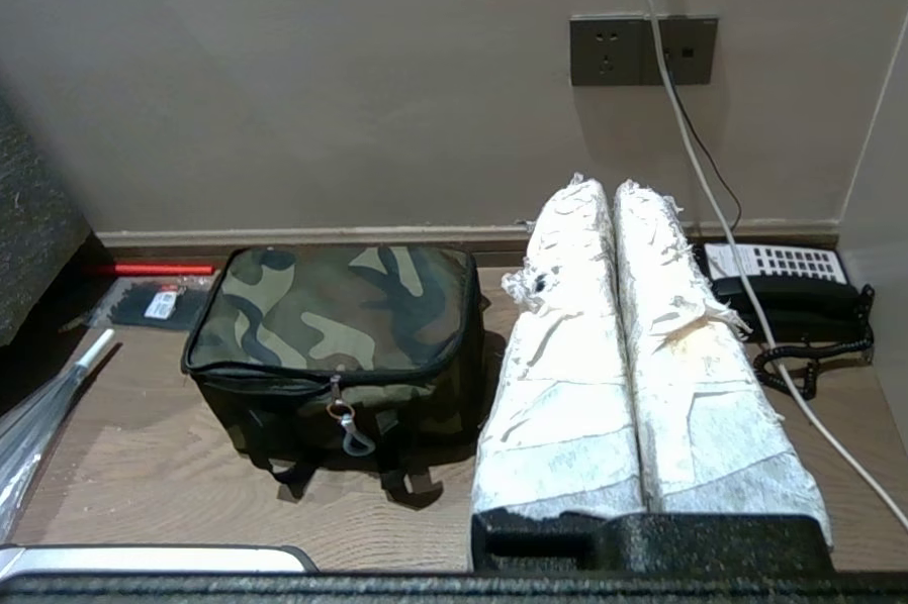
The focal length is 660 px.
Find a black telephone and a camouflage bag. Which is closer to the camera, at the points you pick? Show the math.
Black telephone: at (817, 307), depth ≈ 88.5 cm
Camouflage bag: at (332, 360), depth ≈ 72.1 cm
Depths: 72.1 < 88.5
Closer to the camera: camouflage bag
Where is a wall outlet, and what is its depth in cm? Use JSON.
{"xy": [611, 39], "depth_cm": 78.8}
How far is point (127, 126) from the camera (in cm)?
89.3
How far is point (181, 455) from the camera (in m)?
0.830
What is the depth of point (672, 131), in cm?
88.1
